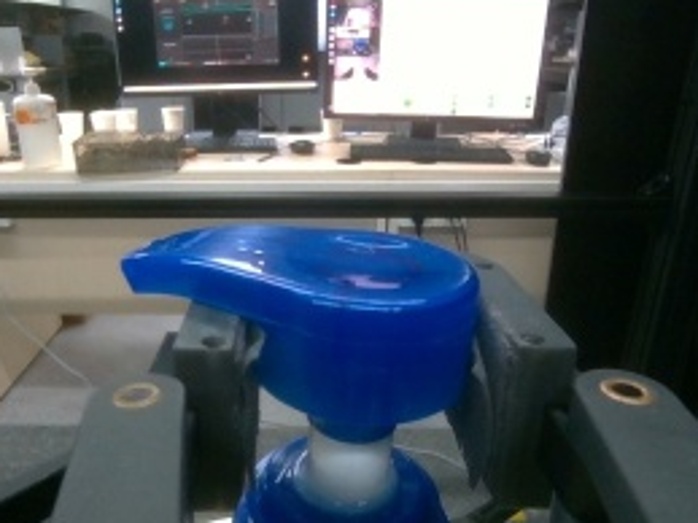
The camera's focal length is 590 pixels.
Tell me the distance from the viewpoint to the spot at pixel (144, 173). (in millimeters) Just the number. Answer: 1421
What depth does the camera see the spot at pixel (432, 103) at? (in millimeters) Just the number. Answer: 1697
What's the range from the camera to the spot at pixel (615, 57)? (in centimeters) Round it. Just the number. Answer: 103
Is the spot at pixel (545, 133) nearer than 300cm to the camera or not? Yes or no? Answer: yes
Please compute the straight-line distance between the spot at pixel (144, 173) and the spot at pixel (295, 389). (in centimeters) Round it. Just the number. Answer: 145
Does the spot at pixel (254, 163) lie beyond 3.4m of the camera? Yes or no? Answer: no
